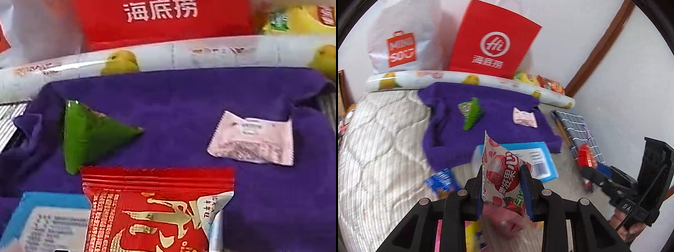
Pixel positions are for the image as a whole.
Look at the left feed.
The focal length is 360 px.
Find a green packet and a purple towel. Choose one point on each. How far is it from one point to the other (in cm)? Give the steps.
Green packet: at (92, 137), depth ~ 35.2 cm
Purple towel: at (191, 117), depth ~ 38.8 cm
Offset across the image ~ 10.7 cm
Depth offset = 38.8 - 35.2 = 3.6 cm
Total distance = sqrt(offset across the image**2 + depth offset**2) = sqrt(10.7**2 + 3.6**2) = 11.3 cm
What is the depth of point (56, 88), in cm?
45.0
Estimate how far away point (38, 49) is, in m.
0.48
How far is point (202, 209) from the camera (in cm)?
11.7
